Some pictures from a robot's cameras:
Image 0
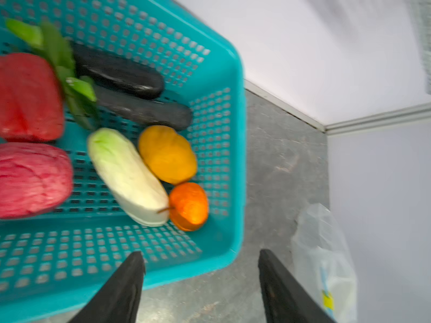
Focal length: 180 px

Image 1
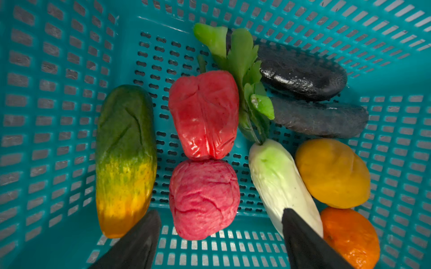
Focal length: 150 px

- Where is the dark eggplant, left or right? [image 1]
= right
